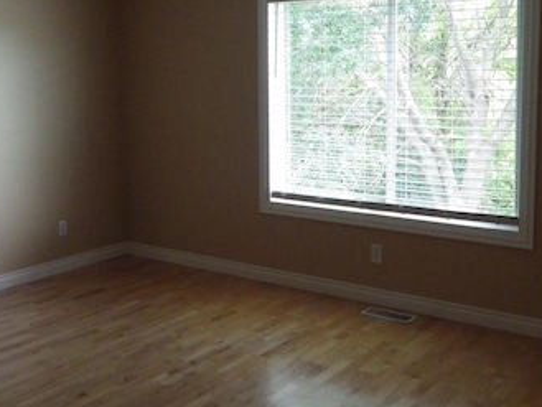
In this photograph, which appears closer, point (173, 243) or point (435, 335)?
point (435, 335)

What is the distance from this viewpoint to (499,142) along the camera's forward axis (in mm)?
3784

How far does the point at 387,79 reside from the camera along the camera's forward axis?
4.15 metres

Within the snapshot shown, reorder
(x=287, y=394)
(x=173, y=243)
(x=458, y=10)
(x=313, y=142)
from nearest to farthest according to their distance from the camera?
1. (x=287, y=394)
2. (x=458, y=10)
3. (x=313, y=142)
4. (x=173, y=243)

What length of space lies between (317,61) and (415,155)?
0.98 metres

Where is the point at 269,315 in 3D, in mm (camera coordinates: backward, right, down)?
(-4235, -7, 705)

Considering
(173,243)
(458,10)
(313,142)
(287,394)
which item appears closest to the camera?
(287,394)

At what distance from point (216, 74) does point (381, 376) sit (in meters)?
2.62

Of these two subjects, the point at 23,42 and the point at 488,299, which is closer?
the point at 488,299

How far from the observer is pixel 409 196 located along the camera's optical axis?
422 cm

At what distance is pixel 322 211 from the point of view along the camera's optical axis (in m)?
4.55

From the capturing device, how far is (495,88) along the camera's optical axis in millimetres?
3751

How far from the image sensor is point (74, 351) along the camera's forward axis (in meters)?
3.74

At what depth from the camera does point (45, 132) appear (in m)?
5.03

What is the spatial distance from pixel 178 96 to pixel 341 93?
1460 millimetres

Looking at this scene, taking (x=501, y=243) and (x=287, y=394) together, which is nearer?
(x=287, y=394)

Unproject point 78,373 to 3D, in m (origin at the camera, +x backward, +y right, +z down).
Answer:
(-3.47, -0.99, 0.86)

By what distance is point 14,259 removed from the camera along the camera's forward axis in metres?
4.94

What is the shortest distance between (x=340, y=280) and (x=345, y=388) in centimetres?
135

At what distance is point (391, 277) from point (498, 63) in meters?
1.53

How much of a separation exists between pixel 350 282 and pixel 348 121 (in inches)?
43.5

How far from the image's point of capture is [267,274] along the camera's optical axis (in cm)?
491

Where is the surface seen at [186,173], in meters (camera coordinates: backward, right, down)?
(-5.26, -0.67, -0.25)
